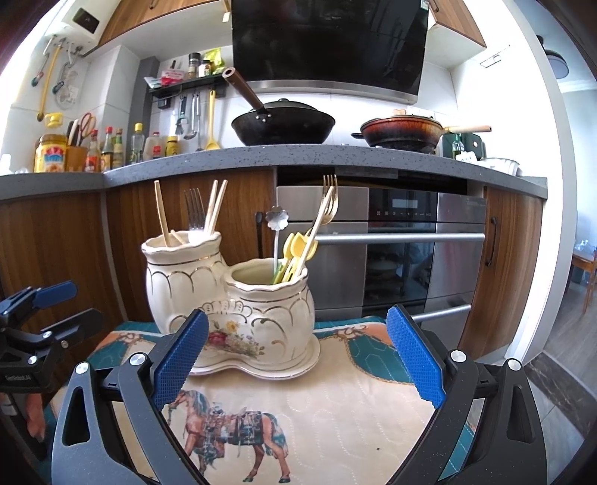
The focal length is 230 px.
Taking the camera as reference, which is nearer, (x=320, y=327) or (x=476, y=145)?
(x=320, y=327)

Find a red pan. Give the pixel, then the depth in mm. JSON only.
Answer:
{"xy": [402, 134], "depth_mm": 641}

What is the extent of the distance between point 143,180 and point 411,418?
2.017 feet

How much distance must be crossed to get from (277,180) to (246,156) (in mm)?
89

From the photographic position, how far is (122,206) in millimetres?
456

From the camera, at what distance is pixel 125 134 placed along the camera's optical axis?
80.7cm

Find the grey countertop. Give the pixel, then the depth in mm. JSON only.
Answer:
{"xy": [299, 156], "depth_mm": 430}

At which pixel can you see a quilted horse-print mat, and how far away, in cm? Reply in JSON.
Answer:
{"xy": [335, 410], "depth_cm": 17.4}

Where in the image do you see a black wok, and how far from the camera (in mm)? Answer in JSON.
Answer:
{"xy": [283, 122], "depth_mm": 610}

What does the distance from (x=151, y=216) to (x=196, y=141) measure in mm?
635

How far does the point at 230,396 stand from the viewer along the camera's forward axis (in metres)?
0.190

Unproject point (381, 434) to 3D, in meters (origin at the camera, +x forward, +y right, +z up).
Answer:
(0.138, 0.071, -0.160)

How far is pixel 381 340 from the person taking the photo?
0.905ft

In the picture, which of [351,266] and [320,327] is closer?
[320,327]

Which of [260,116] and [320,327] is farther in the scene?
[260,116]

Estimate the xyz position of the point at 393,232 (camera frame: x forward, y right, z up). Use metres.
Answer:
(0.505, 0.221, 0.032)

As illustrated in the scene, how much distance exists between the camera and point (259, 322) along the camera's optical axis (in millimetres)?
186

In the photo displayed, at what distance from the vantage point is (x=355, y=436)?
0.140 meters

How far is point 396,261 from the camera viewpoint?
52.5cm

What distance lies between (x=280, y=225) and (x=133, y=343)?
10.53 inches

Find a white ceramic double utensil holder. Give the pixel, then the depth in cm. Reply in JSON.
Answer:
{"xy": [231, 291], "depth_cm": 19.6}

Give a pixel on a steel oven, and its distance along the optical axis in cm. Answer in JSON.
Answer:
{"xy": [402, 253], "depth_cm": 51.9}

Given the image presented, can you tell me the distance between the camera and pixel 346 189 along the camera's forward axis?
0.477m
